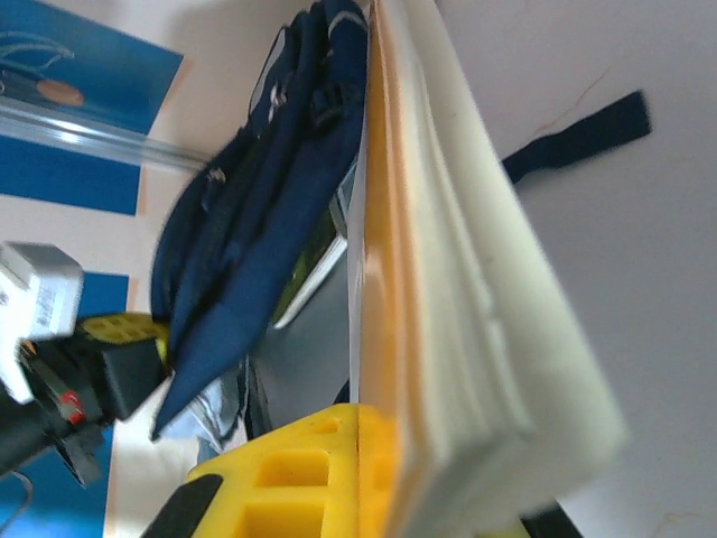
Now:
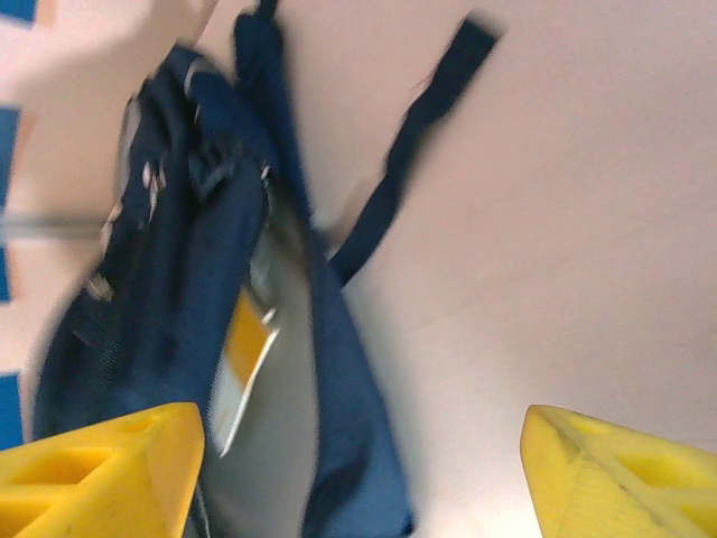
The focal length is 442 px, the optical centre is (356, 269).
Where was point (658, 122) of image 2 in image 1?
out of view
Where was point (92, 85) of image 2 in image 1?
[245, 44]
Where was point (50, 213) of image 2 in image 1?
[181, 145]
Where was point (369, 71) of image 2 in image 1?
[504, 99]
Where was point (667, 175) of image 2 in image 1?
out of view
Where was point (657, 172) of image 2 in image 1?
out of view
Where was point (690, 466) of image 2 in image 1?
on the gripper
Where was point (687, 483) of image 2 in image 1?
on the gripper
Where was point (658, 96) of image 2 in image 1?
out of view
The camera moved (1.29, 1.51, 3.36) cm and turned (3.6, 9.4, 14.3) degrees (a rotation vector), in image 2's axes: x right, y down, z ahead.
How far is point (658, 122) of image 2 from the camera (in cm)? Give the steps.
Same point in image 1: out of view, so can't triangulate
Estimated depth ≈ 16.7 cm
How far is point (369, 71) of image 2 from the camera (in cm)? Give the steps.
Same point in image 1: (504, 99)
Lens distortion: small
With the camera's turn undone = (504, 99) rotated by (-3.6, -9.4, -14.3) degrees = (385, 114)
Disparity in y = 114 − 71 = 43 px
Pixels from centre = 114 − 269 = -155 px
Depth = (focal length × move down − pixels from centre × move ahead) ÷ disparity = (442 × 1.51 − (-155) × 3.36) ÷ 43 = (667.42 − (-520.8)) ÷ 43 = 1188.22 ÷ 43 = 27.6 cm
